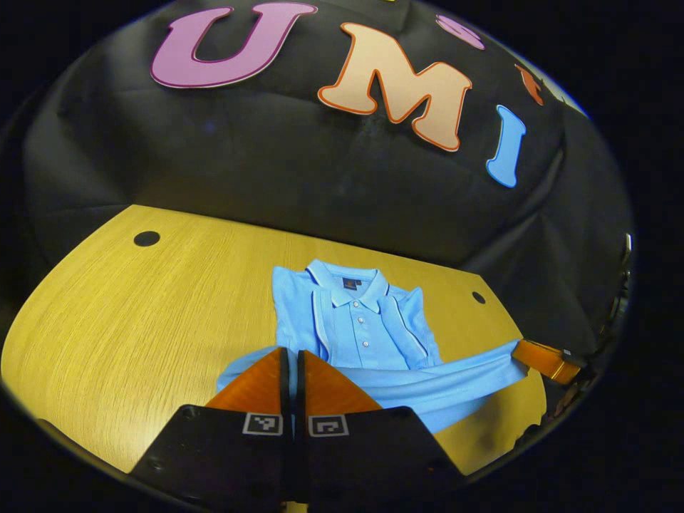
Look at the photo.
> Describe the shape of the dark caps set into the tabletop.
Round and flat
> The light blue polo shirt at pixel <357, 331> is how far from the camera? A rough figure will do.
Approximately 31 cm.
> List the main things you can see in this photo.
A light blue polo shirt on a wooden table, grippers with orange fingers, a black cloth backdrop and large colorful letters.
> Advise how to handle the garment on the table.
Grip the fabric gently and avoid overstretching it
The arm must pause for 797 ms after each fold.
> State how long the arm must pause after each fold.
797 ms
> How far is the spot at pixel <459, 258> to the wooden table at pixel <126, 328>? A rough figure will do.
My estimate is 80 cm.
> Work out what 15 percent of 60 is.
15 percent of 60 is 9.
